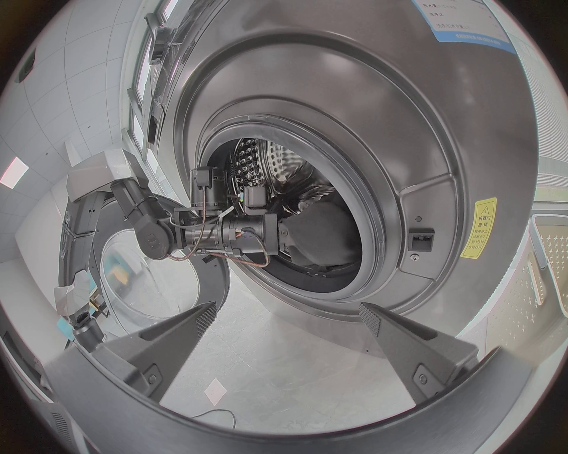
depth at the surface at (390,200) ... 103 millimetres
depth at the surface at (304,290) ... 294 millimetres
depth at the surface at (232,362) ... 476 millimetres
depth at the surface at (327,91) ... 79 millimetres
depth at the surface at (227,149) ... 210 millimetres
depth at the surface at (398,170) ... 87 millimetres
